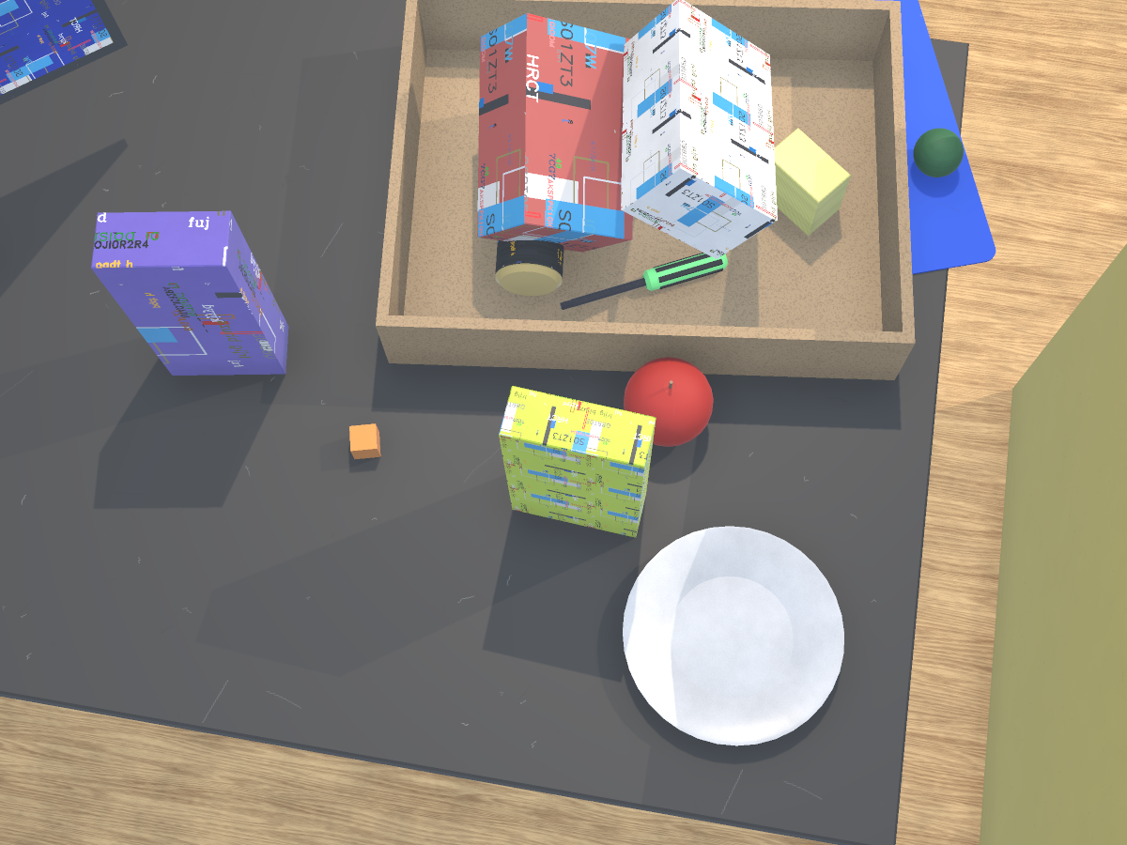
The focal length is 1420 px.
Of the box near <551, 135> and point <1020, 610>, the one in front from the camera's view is the box near <551, 135>.
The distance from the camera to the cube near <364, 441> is 1088 mm.
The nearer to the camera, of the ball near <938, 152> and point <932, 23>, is the ball near <938, 152>.
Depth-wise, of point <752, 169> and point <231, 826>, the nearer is point <752, 169>.
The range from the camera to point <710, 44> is 1058 mm.
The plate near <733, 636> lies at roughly 1049 mm from the camera.
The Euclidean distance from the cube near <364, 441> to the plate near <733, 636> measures 315 mm.
